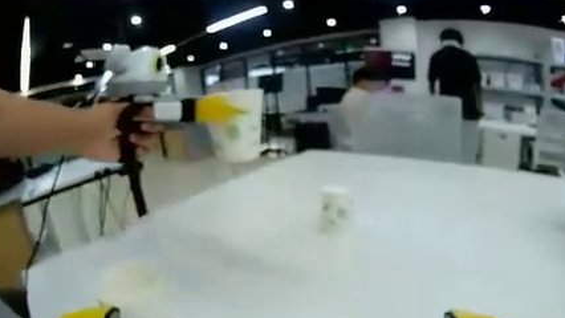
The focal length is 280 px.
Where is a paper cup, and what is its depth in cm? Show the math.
Location: (235, 138)
Edges: (235, 92), (235, 162)
Size in pixels = 162 − 92 = 70 px
Actual size ≈ 8.2 cm
Depth = focal length × actual size / size in pixels = 280 × 8.2 / 70 = 32.8 cm
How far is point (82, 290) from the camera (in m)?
0.362
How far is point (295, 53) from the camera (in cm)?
540.5
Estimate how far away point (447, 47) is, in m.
1.823
